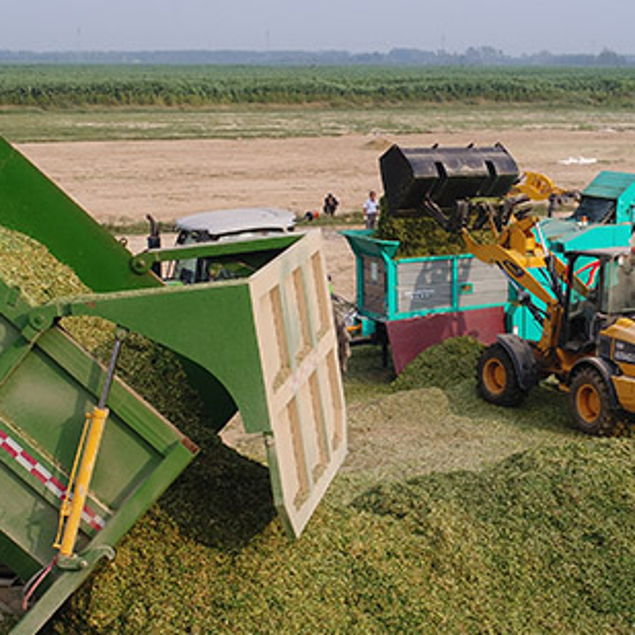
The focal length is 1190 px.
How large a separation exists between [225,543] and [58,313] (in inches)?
65.1

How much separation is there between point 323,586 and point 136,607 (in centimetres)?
104

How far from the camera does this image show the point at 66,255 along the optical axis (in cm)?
754

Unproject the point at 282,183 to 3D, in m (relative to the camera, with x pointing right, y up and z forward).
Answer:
(-0.94, 3.63, 32.29)

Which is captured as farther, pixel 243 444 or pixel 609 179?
pixel 609 179

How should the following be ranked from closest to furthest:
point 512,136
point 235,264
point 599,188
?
point 235,264 → point 599,188 → point 512,136

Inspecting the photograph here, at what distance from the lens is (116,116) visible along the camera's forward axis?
65420 mm

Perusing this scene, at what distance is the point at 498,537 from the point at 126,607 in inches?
104

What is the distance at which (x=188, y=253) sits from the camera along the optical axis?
7.97m

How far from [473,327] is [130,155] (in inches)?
1125

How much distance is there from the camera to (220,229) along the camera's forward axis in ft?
39.4

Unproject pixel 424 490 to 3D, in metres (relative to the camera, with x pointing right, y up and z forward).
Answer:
(0.78, -1.25, 8.69)

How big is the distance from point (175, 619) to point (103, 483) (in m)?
0.79

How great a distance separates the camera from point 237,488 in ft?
22.6

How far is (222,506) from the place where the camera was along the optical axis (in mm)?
6744

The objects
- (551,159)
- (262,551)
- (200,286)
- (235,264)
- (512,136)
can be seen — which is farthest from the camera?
(512,136)

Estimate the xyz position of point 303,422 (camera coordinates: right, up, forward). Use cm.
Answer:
(-7, -54, 624)

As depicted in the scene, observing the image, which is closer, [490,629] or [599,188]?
[490,629]

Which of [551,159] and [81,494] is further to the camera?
[551,159]

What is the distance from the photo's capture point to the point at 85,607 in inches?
241

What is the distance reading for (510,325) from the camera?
14.0 meters

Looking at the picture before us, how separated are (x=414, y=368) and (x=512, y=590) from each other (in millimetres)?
6740

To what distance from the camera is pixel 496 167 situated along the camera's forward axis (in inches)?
511
